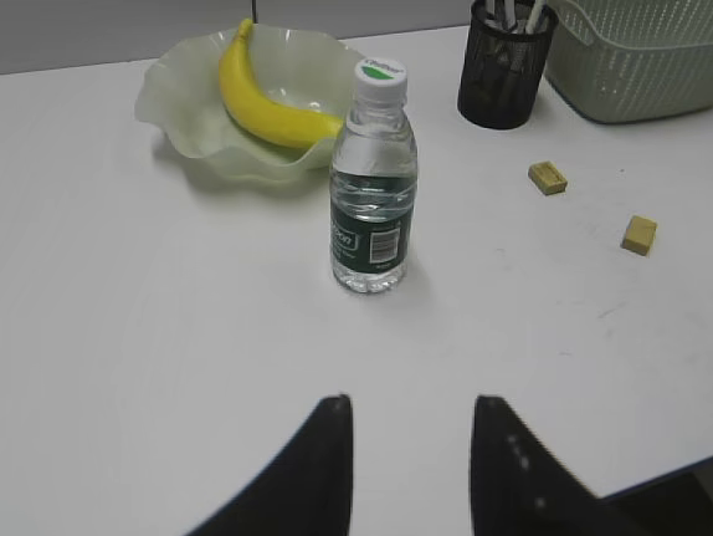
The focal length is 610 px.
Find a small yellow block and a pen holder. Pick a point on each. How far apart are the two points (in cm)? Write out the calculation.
Small yellow block: pixel (544, 174), depth ≈ 55.5 cm
Pen holder: pixel (503, 62), depth ≈ 56.6 cm
Difference across the image ≈ 11.0 cm
Depth difference = 56.6 - 55.5 = 1.1 cm
Distance = √(difference across the image² + depth difference²) = √(11.0² + 1.1²) = 11.1 cm
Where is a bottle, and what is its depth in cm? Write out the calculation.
Position in the image: (374, 162)
Edges: (331, 175), (416, 175)
Span in pixels = 416 - 331 = 85 px
Actual span ≈ 5.5 cm
Distance from the camera = focal length × actual span / span in pixels = 610 × 5.5 / 85 = 39.5 cm
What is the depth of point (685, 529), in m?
1.05
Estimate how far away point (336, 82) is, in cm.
60.4
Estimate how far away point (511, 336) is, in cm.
44.3
